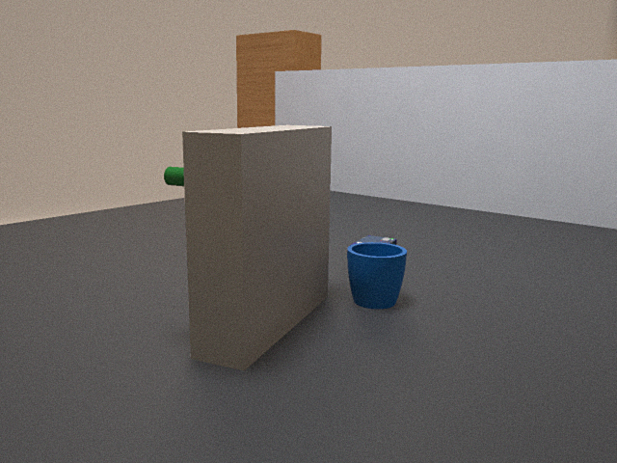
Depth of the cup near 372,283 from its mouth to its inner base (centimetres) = 5.4 centimeters
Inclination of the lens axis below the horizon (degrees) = 13°
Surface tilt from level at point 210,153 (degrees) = 90°
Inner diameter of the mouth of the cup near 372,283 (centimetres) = 5.3 centimeters
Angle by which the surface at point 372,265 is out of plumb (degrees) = 2°
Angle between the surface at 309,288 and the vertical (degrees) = 0°
